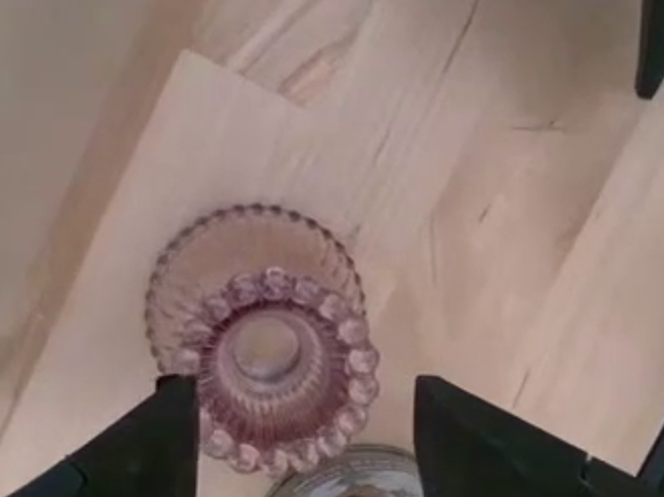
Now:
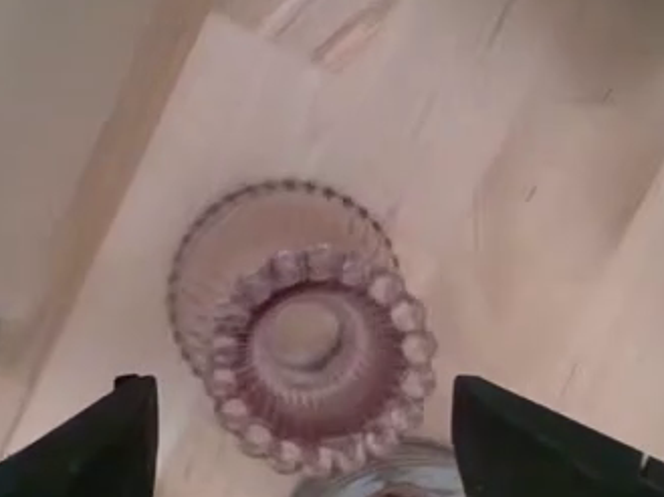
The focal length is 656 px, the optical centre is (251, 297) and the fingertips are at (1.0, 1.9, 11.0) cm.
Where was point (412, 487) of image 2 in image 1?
[373, 490]
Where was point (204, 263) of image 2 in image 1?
[177, 282]
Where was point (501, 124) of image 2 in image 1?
[454, 150]
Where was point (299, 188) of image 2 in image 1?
[267, 212]
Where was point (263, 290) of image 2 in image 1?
[224, 309]
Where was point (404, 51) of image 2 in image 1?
[364, 84]
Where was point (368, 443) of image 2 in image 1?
[320, 446]
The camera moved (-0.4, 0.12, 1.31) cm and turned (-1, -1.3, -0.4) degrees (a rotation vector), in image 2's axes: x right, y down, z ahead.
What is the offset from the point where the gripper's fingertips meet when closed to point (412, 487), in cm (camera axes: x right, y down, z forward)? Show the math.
Match in image 1: (373, 490)
Lens distortion: small
With the camera's turn undone = (373, 490) rotated by (1, 1.3, 0.4) degrees = (387, 479)
Shift in x = 387 - 412 = -25 px
Pixels from centre = 387 - 251 = 136 px
Depth = (focal length * move right - pixels from centre * move ahead) / shift = (656 * (-0.4) - 136 * 1.31) / (-25) = (-262.4 - 178.16) / (-25) = -440.56 / (-25) = 17.6 cm
Right of the camera = (x - centre x) * depth / focal length = (412 - 251) * 17.6 / 656 = 4.3 cm
Down from the camera = (y - centre y) * depth / focal length = (487 - 297) * 17.6 / 656 = 5.1 cm
From the fingertips = (right, down, depth) - fingertips = (4.3, 5.1, 17.6) - (1.0, 1.9, 11.0) = (3.3, 3.2, 6.6) cm
Would closing now pinch that exact spot? no
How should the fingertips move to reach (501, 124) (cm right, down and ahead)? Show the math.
Match in image 1: (454, 150)
Lens distortion: small
With the camera's turn undone = (454, 150) rotated by (1, 1.3, 0.4) degrees = (472, 138)
Shift in x = 472 - 501 = -29 px
Pixels from centre = 472 - 251 = 221 px
Depth = (focal length * move right - pixels from centre * move ahead) / shift = (656 * (-0.4) - 221 * 1.31) / (-29) = (-262.4 - 289.51) / (-29) = -551.91 / (-29) = 19.0 cm
Right of the camera = (x - centre x) * depth / focal length = (501 - 251) * 19.0 / 656 = 7.2 cm
Down from the camera = (y - centre y) * depth / focal length = (124 - 297) * 19.0 / 656 = -5.0 cm
From the fingertips = (right, down, depth) - fingertips = (7.2, -5.0, 19.0) - (1.0, 1.9, 11.0) = (6.2, -6.9, 8.0) cm
Would closing now pinch that exact spot? no
